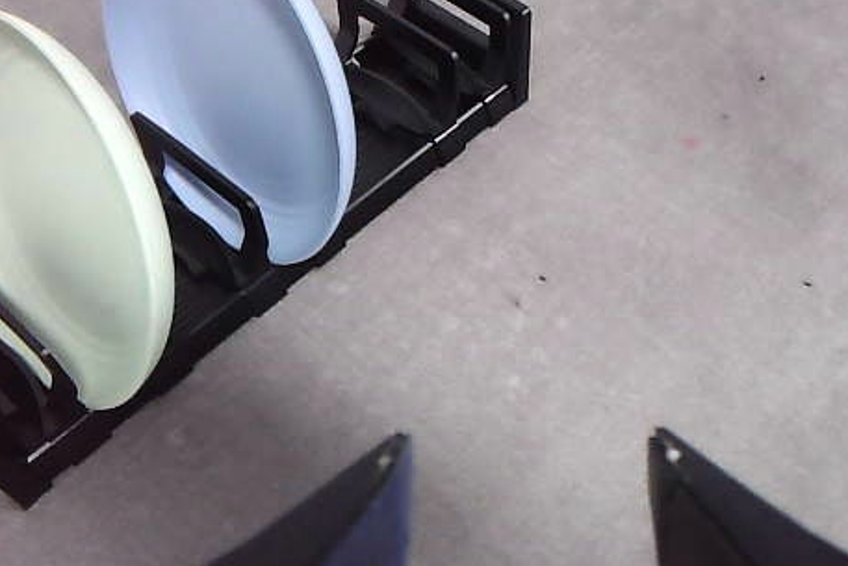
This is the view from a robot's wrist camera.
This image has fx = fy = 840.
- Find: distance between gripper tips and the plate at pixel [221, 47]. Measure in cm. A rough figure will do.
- About 42 centimetres.
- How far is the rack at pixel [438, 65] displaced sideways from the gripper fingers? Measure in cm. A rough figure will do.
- 6 centimetres left.
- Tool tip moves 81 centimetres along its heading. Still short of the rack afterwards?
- Nope.
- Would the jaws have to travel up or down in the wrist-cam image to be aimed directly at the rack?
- Up.
